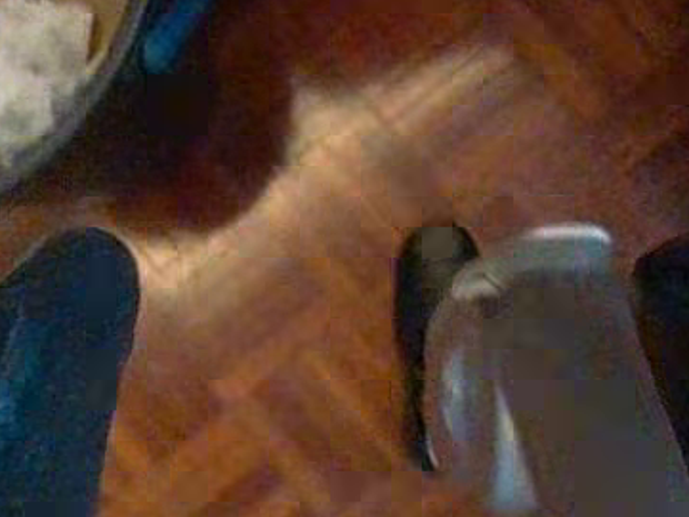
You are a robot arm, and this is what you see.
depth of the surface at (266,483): 63 centimetres
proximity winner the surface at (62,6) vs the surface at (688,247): The surface at (688,247)
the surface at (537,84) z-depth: 61 centimetres
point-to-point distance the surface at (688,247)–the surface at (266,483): 57 centimetres
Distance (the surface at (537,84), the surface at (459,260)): 16 centimetres
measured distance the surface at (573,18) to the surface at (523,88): 7 centimetres
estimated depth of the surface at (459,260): 58 centimetres
